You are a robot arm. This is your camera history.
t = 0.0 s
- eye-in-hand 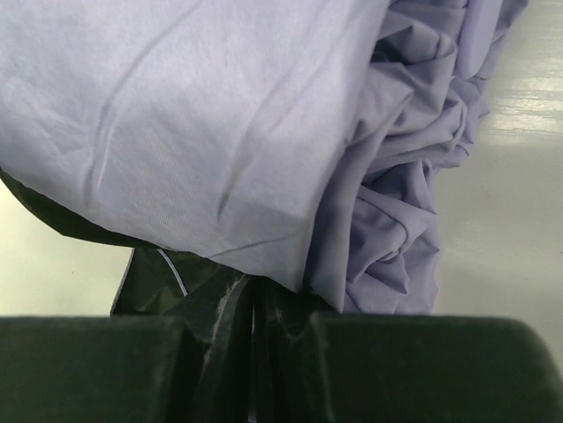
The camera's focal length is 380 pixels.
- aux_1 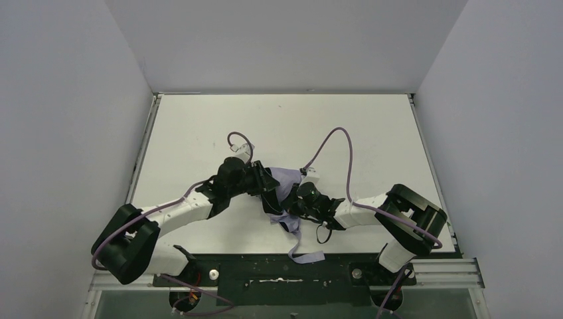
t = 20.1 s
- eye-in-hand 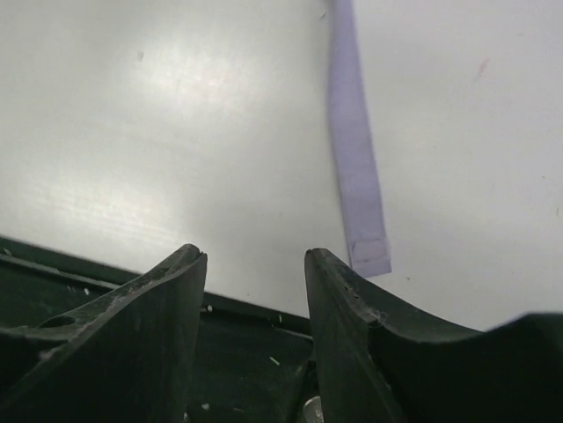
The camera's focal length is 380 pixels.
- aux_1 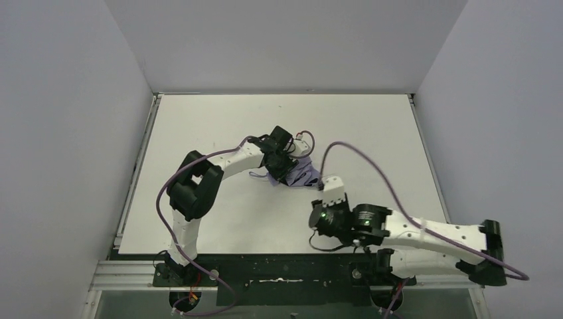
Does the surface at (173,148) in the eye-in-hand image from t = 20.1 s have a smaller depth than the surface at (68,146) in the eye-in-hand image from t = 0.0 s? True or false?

false

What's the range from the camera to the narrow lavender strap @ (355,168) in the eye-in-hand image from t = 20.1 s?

278 mm

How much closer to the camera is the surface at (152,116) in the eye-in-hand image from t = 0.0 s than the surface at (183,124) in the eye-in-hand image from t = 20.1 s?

186 mm

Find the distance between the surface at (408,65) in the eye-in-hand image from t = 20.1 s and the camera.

272 mm

